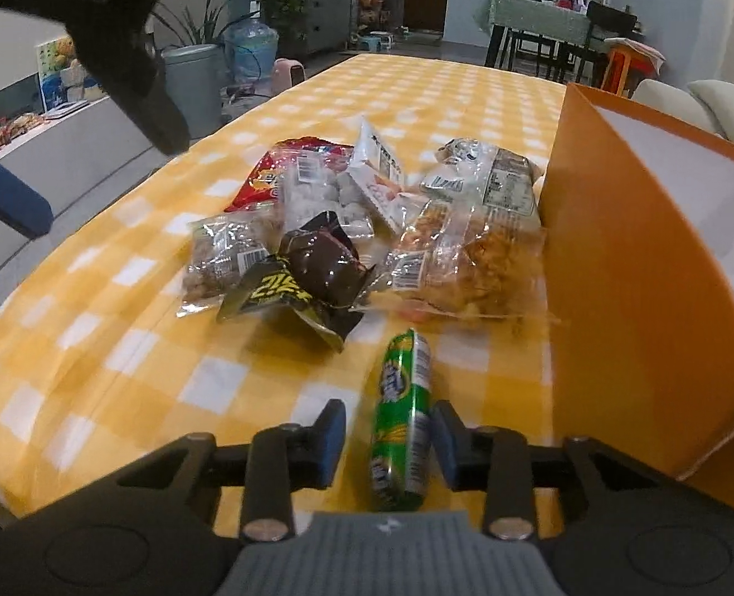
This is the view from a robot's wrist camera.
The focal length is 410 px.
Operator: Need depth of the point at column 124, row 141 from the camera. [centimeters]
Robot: 136 centimeters
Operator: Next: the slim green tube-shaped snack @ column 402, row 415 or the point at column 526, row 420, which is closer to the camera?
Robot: the slim green tube-shaped snack @ column 402, row 415
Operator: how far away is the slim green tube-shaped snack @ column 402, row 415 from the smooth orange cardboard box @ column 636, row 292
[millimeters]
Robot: 94 millimeters
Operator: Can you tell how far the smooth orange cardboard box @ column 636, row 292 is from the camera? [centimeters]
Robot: 13 centimeters
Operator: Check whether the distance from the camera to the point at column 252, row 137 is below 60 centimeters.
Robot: yep
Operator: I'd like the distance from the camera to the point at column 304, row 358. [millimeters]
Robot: 205 millimeters
